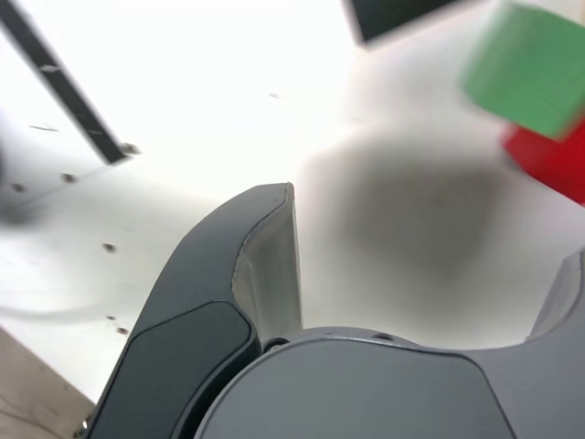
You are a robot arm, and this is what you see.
| point x=469, y=141 z-depth | 205 millimetres |
| closer: point x=510, y=101 or point x=171, y=15 | Point x=510, y=101 |
| point x=302, y=108 observed depth | 210 millimetres |
| point x=65, y=215 camera range | 291 millimetres |
